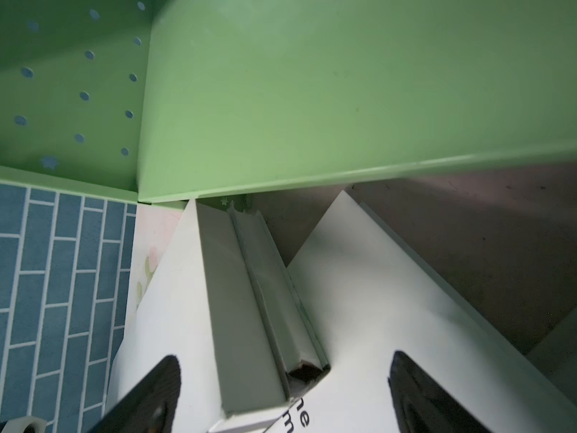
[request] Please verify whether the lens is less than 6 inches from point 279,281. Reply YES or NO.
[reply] NO
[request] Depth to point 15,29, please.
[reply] I'd say 15.3 centimeters.
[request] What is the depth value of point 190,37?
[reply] I'd say 16.9 centimeters.
